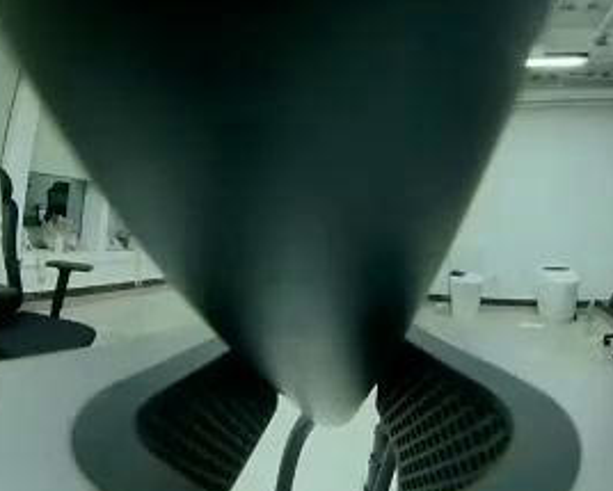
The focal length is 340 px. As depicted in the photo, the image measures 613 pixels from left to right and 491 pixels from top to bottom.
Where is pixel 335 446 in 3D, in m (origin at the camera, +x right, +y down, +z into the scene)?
(0.060, 0.475, 0.799)

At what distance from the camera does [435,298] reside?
4232 mm

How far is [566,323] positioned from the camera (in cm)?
308.1

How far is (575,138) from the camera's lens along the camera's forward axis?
334.6cm

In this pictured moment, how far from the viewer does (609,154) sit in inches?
125.19

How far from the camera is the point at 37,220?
3.245m

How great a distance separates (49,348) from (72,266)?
43.9cm

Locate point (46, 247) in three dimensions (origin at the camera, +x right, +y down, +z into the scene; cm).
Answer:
(-261.4, 15.1, 315.5)

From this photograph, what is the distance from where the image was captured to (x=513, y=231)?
12.428 ft

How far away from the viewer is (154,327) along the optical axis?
3.019 metres

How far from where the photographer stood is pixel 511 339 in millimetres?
2867

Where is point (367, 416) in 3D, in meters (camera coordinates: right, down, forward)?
(0.153, 0.461, 0.914)

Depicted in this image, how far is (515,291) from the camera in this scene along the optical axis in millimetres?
3831
